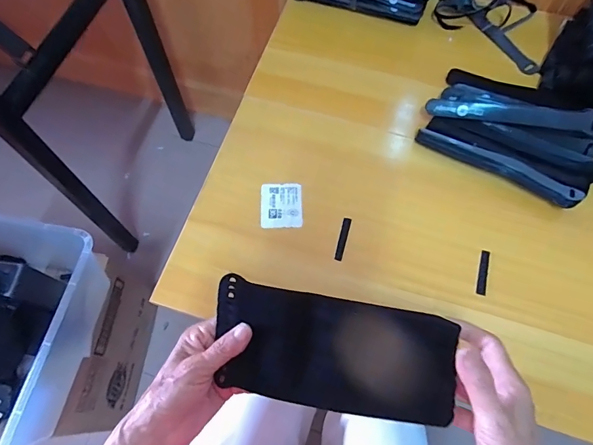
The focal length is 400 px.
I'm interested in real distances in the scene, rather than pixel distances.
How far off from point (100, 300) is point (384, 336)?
0.50 metres

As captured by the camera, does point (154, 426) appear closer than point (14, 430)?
Yes

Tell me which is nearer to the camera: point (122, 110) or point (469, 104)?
point (469, 104)

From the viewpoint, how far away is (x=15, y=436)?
17.97 inches

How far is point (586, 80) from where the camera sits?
49.0 centimetres

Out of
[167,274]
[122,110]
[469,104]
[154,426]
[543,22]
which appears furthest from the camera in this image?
[122,110]

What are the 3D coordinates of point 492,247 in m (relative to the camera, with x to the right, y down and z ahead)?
(0.228, 0.029, 0.468)

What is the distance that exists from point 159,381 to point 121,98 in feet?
3.17

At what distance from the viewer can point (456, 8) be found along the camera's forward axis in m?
0.60

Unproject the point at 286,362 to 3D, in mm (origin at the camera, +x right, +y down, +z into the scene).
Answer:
(-8, 112, 321)

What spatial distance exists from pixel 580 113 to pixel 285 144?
356 millimetres

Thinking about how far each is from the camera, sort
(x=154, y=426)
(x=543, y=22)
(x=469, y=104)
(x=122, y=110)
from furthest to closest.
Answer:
(x=122, y=110), (x=543, y=22), (x=469, y=104), (x=154, y=426)

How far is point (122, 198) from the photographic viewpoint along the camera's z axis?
1.07 m

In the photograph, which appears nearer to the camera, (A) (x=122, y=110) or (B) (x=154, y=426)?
(B) (x=154, y=426)

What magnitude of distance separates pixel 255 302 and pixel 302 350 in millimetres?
55

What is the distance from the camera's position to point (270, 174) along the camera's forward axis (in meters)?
0.52

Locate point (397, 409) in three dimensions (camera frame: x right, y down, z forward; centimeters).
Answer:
(8.0, 14.8, 31.8)

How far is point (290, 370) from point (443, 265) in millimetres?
230

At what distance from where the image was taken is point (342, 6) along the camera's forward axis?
2.006 feet

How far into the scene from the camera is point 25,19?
0.62 meters

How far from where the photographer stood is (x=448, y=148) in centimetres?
50.9

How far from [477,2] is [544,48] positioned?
12.3 cm

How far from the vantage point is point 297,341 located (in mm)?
325
